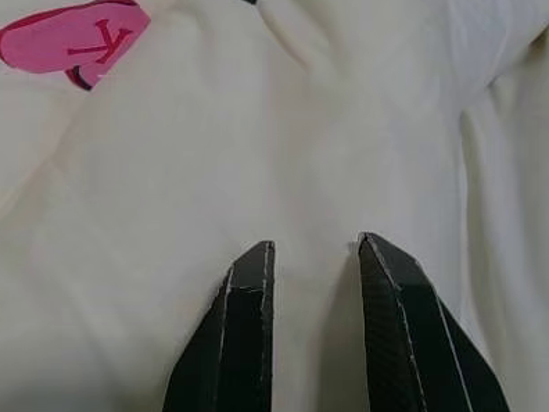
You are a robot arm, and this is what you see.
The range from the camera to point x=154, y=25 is 16.3cm.
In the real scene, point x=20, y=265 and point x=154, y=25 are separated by 8.4cm, point to point.
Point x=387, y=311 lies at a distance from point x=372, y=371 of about 1.2cm.
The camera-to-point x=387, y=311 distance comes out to 8.7cm.
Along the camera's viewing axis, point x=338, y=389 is 10.1cm out.
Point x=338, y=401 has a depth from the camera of 10.0cm.
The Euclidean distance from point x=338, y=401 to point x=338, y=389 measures 0.2cm.
